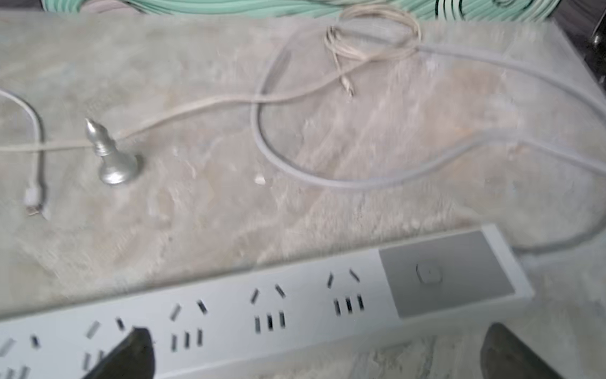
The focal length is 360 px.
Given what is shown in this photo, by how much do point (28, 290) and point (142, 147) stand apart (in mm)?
127

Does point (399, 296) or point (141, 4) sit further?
point (141, 4)

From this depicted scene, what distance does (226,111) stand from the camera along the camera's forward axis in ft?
1.15

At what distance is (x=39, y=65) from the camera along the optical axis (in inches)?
15.79

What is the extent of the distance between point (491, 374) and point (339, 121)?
0.877ft

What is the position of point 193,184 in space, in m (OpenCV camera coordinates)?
(-0.089, -0.005, 0.301)

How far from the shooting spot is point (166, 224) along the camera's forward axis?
280 millimetres

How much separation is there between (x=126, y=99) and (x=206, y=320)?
0.25 meters

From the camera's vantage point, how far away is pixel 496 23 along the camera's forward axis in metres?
0.43

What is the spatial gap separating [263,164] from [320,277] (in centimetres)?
12.3

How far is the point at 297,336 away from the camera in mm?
202

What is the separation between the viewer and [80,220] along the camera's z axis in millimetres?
283

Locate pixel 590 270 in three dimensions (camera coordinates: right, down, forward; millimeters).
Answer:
(196, 50, 251)

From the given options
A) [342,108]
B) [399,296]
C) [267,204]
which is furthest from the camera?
[342,108]

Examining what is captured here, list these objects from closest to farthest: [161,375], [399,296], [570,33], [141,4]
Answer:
[161,375] → [399,296] → [570,33] → [141,4]

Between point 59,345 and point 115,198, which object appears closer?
point 59,345

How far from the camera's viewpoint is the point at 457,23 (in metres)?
0.43

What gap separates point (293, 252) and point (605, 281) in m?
0.21

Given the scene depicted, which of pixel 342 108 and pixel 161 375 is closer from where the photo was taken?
pixel 161 375

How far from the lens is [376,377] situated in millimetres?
220

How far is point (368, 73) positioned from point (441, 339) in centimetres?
25.3

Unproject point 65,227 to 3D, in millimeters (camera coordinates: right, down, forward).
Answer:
(-178, 25, 280)

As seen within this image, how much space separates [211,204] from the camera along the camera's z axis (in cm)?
28.9
